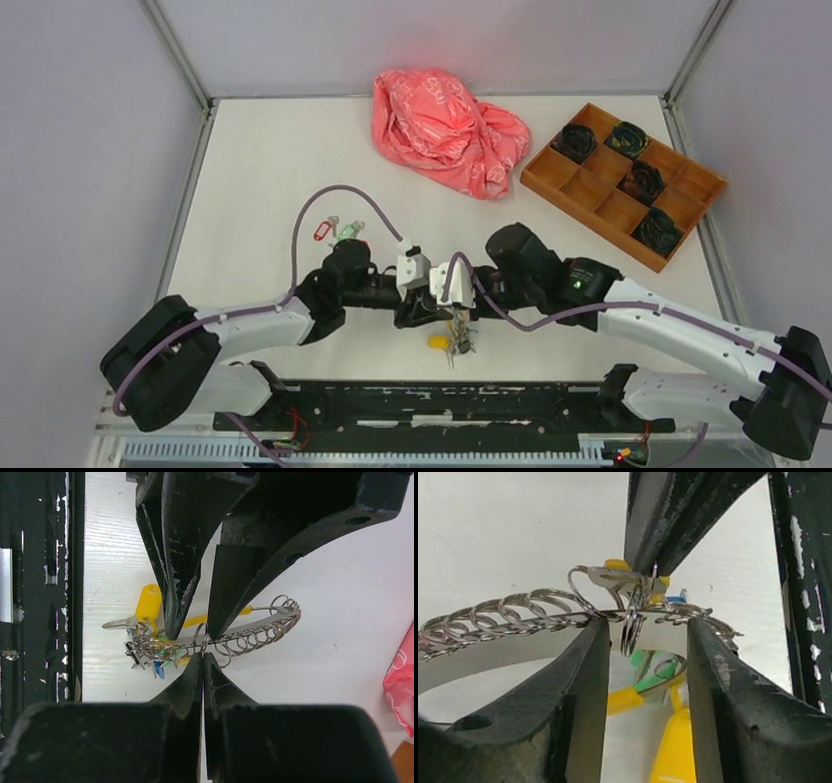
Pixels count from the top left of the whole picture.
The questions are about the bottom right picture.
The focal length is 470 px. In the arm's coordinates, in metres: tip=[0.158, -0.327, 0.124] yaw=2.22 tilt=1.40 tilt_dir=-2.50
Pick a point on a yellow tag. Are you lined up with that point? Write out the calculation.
Yellow tag: at (671, 755)
Where the gripper would land if lowered vertically: (646, 627)
Offset right in the picture ≈ 0.017 m
Offset up in the picture ≈ -0.024 m
Picture right, in the arm's axes = (cos(yaw), sin(yaw)) = (cos(2.22), sin(2.22)) = (-0.605, 0.797)
Picture up, in the arm's axes = (-sin(yaw), cos(yaw)) = (-0.797, -0.605)
Move = offset right × picture right + offset up × picture up = 0.017 × (-0.605, 0.797) + (-0.024) × (-0.797, -0.605) = (0.009, 0.028) m
Target = tip + move = (0.158, -0.327) + (0.009, 0.028) = (0.167, -0.299) m
Distance to move = √(0.009² + 0.028²) = 0.029 m
Lined up (within 0.02 m)? 0.029 ≥ 0.02, so no
